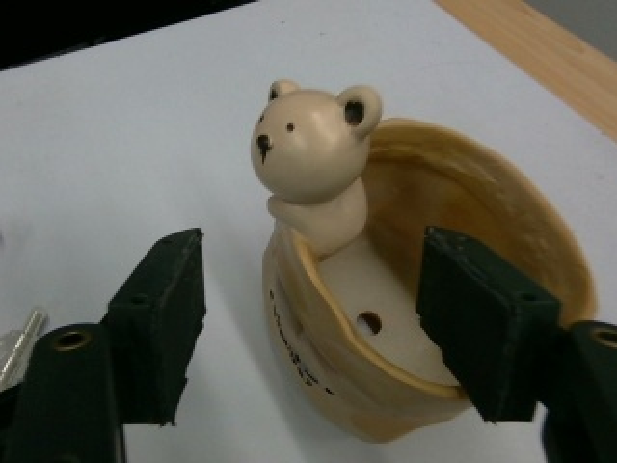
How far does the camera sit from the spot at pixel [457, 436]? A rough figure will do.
15cm, roughly.

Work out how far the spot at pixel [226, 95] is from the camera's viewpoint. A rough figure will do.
24cm.

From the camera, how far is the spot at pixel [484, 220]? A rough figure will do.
13cm or so.

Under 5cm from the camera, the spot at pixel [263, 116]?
no

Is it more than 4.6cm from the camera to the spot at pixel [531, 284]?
yes

